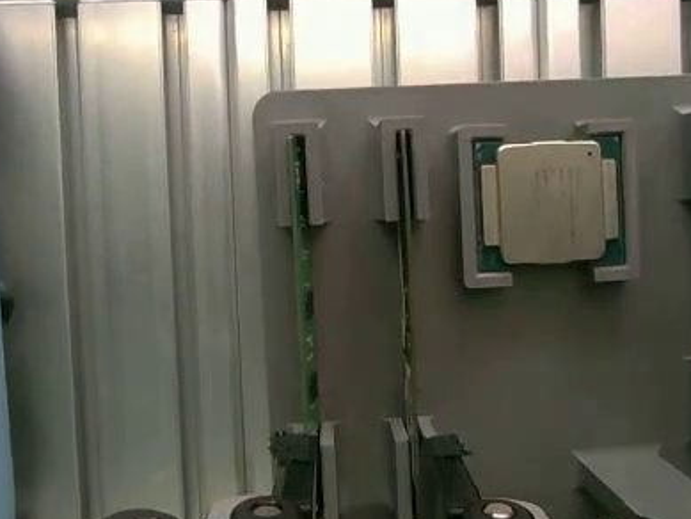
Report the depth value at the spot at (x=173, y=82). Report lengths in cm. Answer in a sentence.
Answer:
The estimated depth of the spot at (x=173, y=82) from the camera is 26.6 centimetres.
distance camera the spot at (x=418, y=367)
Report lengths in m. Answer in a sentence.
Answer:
From the viewpoint of this photo, the spot at (x=418, y=367) is 0.264 metres away.
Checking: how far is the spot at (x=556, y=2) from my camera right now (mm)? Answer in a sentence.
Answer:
Seen from the camera, the spot at (x=556, y=2) lies at a depth of 266 millimetres.
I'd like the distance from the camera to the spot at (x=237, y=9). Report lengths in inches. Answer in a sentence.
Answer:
The distance between the lens and the spot at (x=237, y=9) is 10.3 inches.
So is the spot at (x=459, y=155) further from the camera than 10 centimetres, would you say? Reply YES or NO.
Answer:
YES
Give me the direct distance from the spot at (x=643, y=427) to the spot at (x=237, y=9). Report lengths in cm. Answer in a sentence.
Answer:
The straight-line distance between the spot at (x=643, y=427) and the spot at (x=237, y=9) is 22.3 centimetres.
